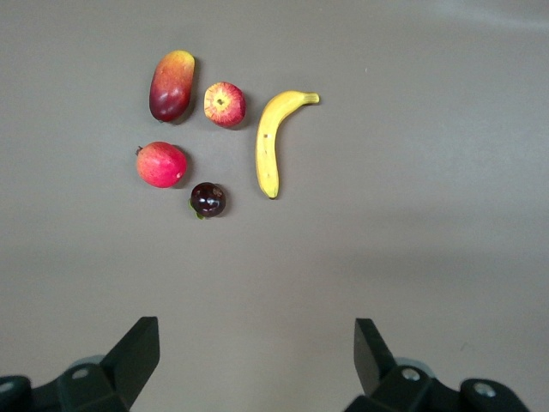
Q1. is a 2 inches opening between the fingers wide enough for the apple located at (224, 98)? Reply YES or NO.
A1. NO

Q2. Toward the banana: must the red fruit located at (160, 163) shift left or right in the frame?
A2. Right

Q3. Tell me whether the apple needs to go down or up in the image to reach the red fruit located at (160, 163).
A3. Down

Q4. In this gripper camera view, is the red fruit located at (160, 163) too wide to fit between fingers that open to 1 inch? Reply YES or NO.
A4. YES

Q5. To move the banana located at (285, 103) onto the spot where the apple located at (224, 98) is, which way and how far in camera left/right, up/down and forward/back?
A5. Left: 3.8 inches, then up: 0.1 inches, then back: 0.9 inches

